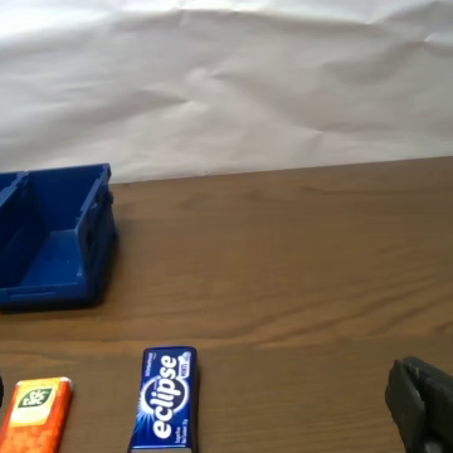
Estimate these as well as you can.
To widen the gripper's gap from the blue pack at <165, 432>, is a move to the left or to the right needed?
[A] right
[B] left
A
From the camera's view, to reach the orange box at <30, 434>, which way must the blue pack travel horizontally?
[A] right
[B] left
B
